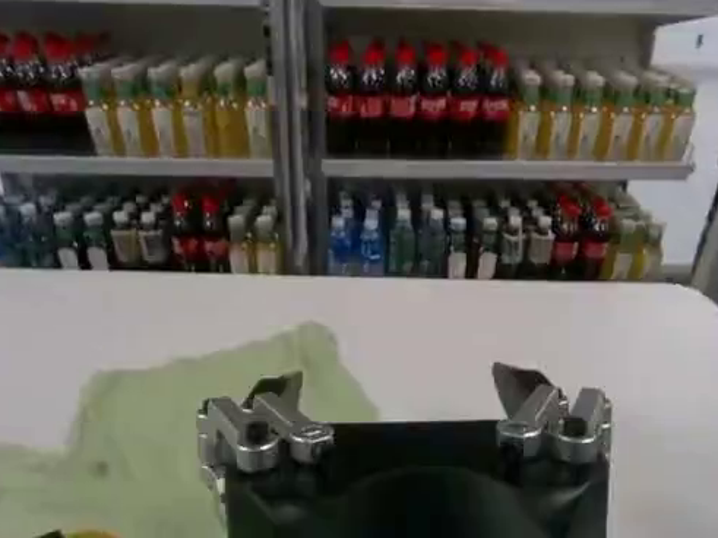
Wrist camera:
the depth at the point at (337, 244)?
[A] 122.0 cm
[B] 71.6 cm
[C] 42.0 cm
[A] 122.0 cm
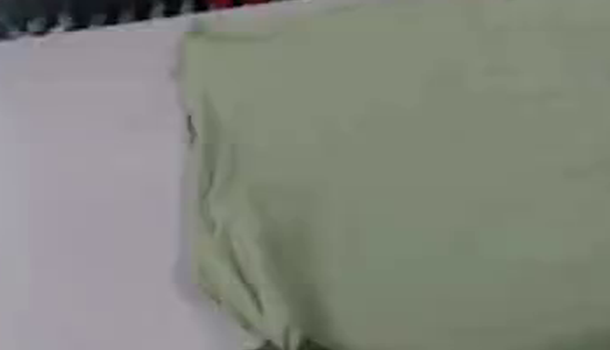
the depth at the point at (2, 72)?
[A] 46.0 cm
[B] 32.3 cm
[A] 46.0 cm
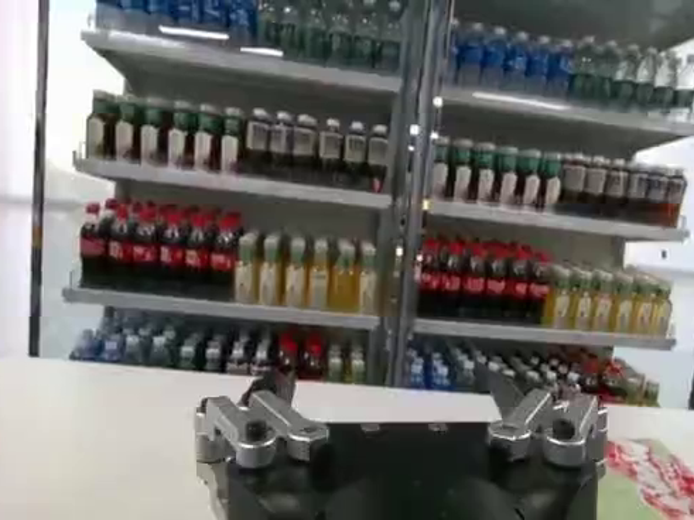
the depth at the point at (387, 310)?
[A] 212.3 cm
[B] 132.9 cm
[B] 132.9 cm
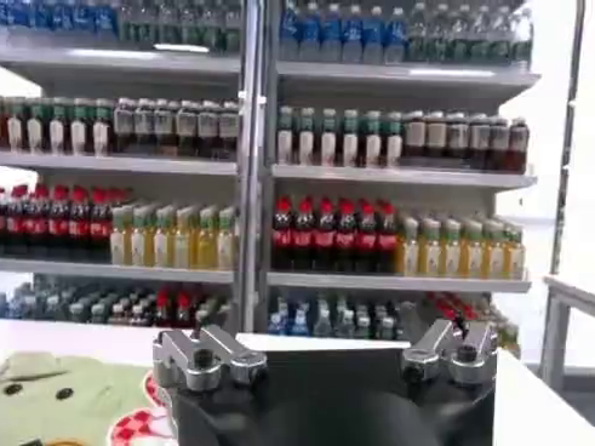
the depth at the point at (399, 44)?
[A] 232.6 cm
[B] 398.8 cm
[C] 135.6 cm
[C] 135.6 cm
